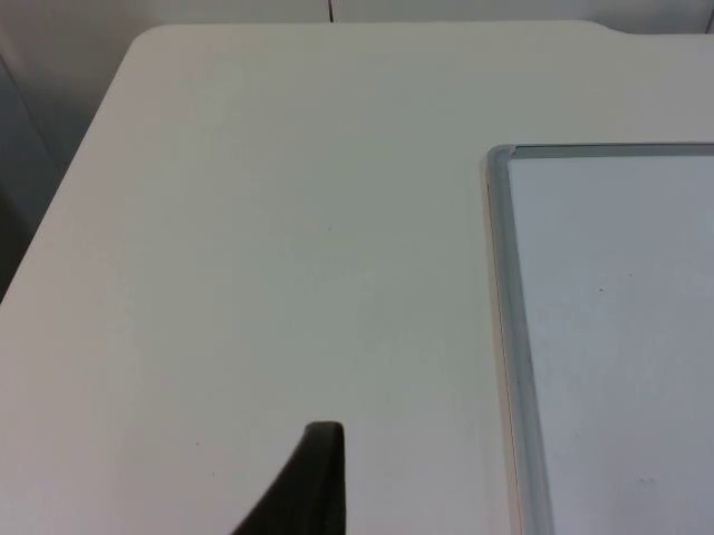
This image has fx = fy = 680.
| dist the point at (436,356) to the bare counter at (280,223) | 6.8 in |
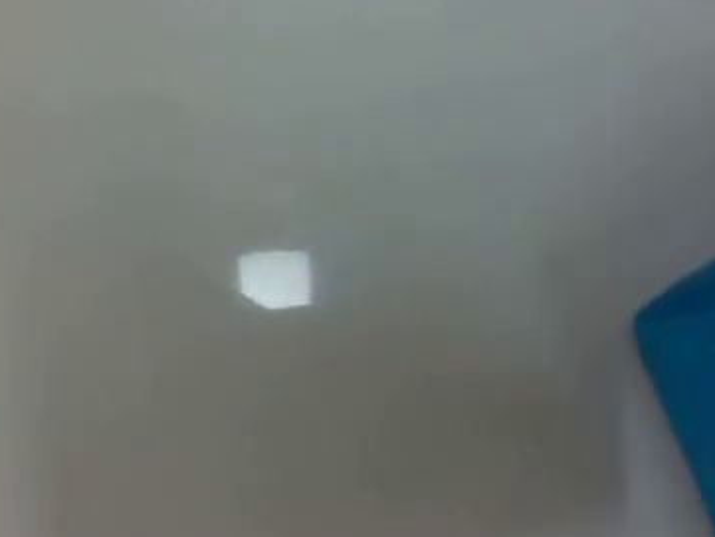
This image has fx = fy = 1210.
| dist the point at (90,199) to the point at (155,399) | 0.9 in |
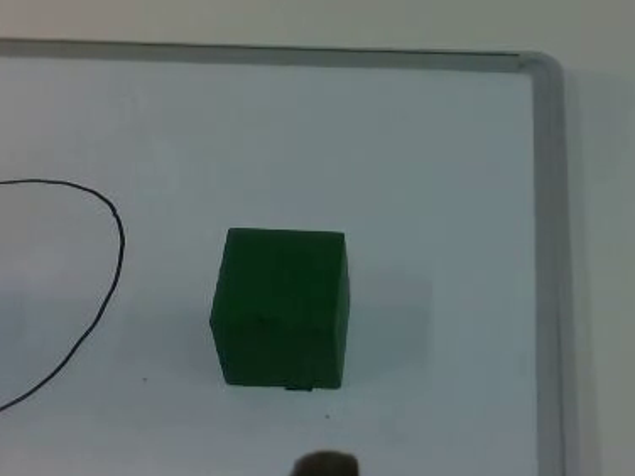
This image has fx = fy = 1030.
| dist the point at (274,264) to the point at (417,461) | 3.9 in |
